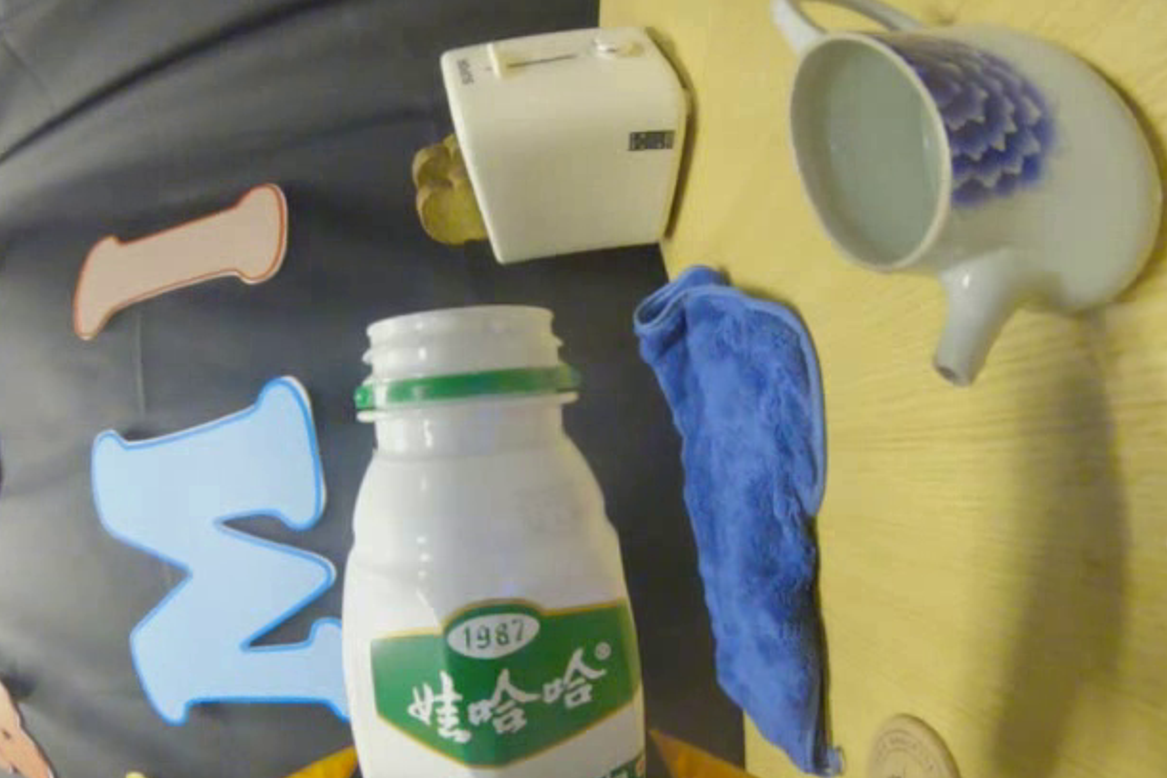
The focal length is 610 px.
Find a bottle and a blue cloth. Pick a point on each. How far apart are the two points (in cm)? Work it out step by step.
Bottle: pixel (489, 645), depth: about 9.3 cm
Blue cloth: pixel (728, 348), depth: about 38.8 cm
Difference in the image plane: about 20.7 cm
Depth difference = 38.8 - 9.3 = 29.5 cm
Distance = sqrt(difference in the image plane^2 + depth difference^2) = sqrt(20.7^2 + 29.5^2) = 36.0 cm
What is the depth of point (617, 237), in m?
0.50
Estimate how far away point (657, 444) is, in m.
0.57
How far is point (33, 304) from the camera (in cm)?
64.8
